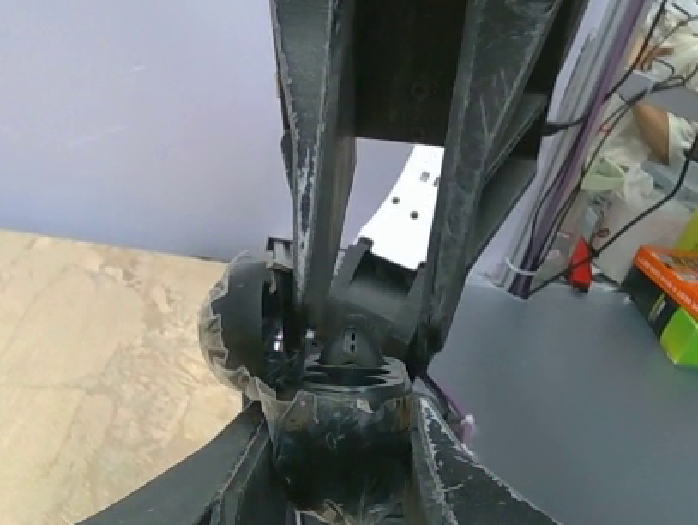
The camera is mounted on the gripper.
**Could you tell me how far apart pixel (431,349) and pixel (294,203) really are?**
approx. 4.5 centimeters

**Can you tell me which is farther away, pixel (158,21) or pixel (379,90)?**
pixel (158,21)

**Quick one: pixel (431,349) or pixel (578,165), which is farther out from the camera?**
pixel (578,165)

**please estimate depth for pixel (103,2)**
approx. 62.9 centimeters

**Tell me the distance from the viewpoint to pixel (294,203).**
approx. 15.1 centimeters

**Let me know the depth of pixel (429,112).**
approx. 19.8 centimeters

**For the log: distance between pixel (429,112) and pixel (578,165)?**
approx. 59.2 centimeters

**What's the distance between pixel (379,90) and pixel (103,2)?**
approx. 52.5 centimeters

